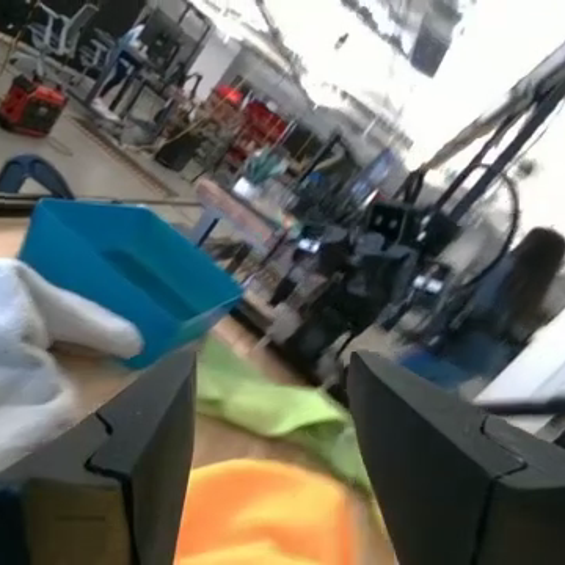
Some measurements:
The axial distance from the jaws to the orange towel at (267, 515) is 16.8 centimetres.
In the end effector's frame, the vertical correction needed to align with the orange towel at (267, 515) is 20.2 centimetres down.
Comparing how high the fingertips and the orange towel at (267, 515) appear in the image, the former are higher.
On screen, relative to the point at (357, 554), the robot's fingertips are higher.
